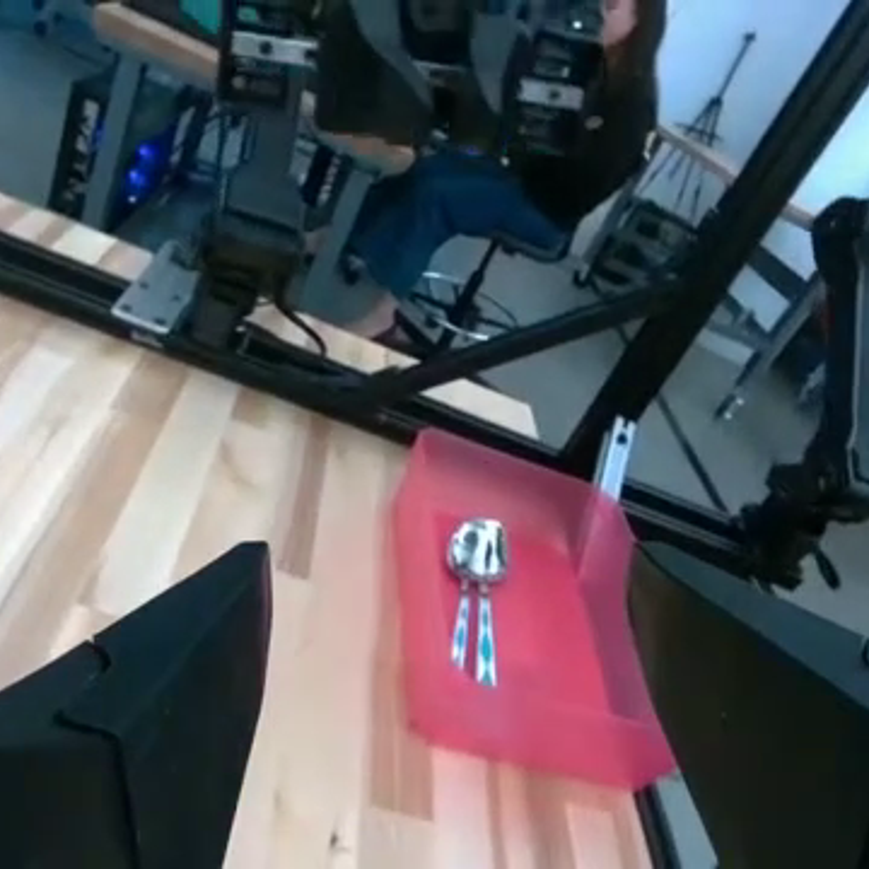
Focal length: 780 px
1. Give the distance from the end effector fingertips to the red tray @ (561, 722). (Unit: mm) Roughly is fine.
387 mm
